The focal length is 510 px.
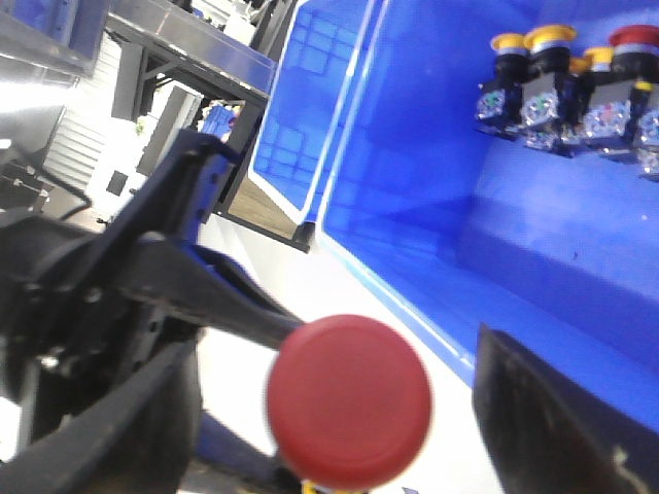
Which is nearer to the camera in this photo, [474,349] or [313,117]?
[474,349]

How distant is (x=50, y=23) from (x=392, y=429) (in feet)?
2.662

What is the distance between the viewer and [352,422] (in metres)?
0.109

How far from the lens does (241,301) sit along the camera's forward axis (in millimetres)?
160

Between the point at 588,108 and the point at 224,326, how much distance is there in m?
0.356

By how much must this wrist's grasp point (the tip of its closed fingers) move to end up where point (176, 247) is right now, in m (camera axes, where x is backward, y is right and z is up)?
(-0.054, -0.053, 0.028)

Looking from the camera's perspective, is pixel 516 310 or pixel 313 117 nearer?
pixel 516 310

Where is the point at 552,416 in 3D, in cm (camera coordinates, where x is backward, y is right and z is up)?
(-8.1, 3.6, -2.9)

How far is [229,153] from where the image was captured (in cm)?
20.3

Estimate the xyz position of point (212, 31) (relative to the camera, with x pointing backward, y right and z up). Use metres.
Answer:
(-0.877, -0.195, 0.350)

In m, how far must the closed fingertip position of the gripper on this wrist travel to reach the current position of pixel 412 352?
0.018

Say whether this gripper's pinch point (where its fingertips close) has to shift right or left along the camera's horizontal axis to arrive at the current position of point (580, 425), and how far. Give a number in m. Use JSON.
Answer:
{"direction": "right", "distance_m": 0.034}

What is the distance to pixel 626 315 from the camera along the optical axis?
36.0 centimetres

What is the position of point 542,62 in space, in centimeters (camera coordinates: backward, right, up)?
(-40.8, 17.2, 13.8)

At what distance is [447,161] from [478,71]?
3.67 inches

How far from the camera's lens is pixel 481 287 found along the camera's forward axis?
46.1cm

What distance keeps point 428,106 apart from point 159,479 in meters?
0.470

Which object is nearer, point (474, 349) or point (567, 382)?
point (567, 382)

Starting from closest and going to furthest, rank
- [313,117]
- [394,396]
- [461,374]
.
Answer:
[394,396] → [461,374] → [313,117]

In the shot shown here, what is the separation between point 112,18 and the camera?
0.842 m

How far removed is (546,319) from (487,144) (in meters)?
0.209

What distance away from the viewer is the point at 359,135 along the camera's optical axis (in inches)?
19.52

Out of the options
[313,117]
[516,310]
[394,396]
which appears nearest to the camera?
[394,396]

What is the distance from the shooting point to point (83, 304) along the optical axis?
0.563ft

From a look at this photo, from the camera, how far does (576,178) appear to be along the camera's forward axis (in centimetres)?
43.1

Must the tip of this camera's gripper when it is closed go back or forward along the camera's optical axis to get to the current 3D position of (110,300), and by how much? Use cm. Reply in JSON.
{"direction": "forward", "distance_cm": 5.9}

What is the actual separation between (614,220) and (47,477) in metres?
0.413
